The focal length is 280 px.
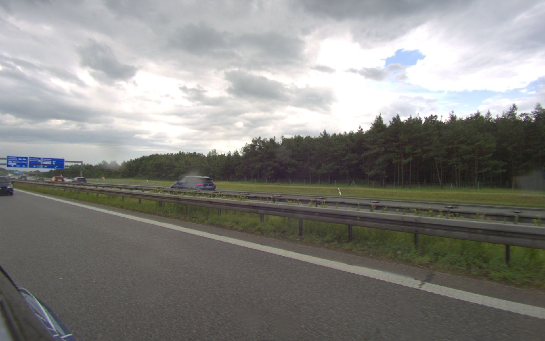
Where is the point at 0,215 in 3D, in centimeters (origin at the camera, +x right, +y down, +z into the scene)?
(-981, 163, 1040)

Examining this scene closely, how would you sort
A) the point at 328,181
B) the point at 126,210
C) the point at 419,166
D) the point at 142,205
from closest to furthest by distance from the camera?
the point at 126,210 → the point at 142,205 → the point at 419,166 → the point at 328,181

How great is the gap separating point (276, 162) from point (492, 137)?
136 feet

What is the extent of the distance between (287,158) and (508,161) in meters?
37.6

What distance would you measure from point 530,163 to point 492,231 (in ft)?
156

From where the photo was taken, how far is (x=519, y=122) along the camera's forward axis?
138 feet

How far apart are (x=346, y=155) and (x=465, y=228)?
51617 mm

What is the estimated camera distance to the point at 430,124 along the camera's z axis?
158 ft

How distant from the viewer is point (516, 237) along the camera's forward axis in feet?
13.4

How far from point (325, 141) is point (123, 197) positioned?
45738 mm

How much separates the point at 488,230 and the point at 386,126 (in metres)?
54.7

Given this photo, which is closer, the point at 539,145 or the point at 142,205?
the point at 142,205

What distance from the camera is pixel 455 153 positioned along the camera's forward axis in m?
43.5

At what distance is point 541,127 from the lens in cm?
3904

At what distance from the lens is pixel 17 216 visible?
32.7 feet

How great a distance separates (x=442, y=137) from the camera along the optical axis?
47100mm

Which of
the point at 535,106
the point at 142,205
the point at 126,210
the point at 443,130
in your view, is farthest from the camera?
the point at 443,130

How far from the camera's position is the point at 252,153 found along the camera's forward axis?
70.3 meters

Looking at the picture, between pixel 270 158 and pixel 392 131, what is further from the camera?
pixel 270 158

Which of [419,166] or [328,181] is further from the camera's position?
[328,181]

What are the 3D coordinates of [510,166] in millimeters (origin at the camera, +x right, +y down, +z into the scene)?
(40603, -434, 47542)

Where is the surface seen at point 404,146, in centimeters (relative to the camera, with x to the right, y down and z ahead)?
(2267, -367, 4710)

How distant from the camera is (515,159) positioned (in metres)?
40.9
